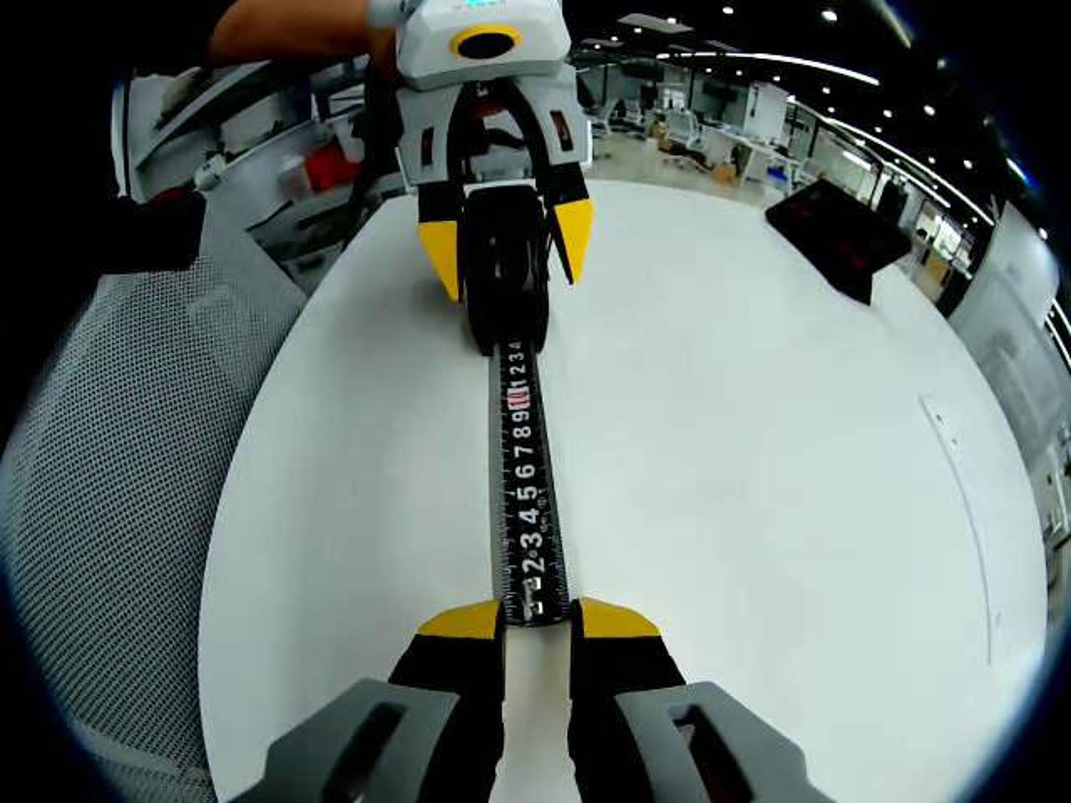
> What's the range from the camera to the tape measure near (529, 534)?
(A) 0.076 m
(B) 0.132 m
B
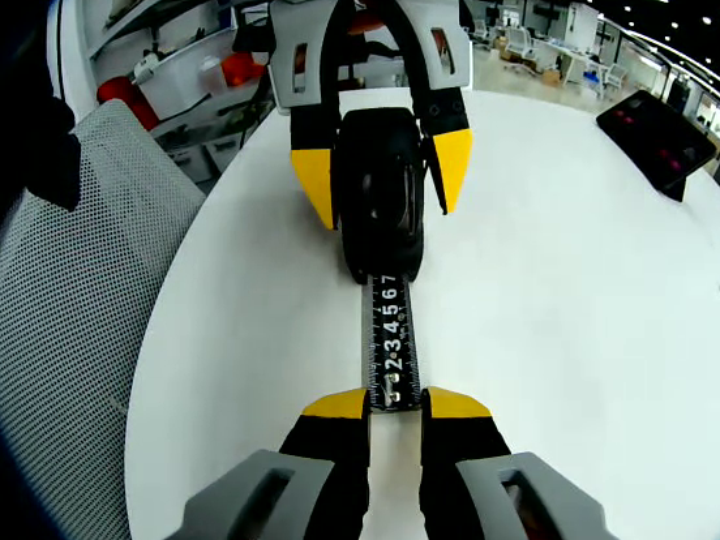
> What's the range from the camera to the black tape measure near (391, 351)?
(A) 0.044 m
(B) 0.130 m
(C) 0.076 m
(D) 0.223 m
B
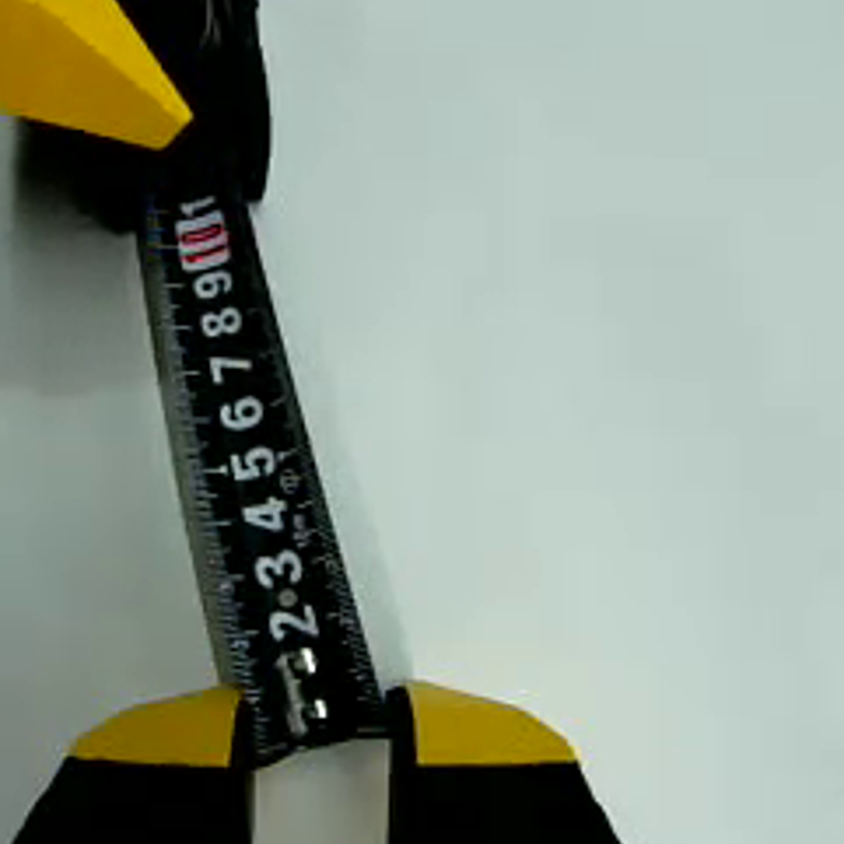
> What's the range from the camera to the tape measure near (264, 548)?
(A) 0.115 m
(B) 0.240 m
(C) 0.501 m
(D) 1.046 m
A
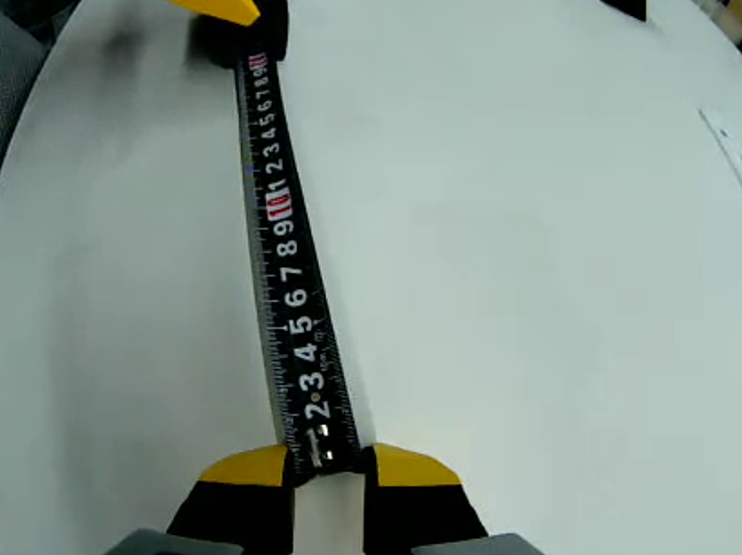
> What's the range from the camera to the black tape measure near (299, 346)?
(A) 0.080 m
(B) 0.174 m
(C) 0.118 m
C
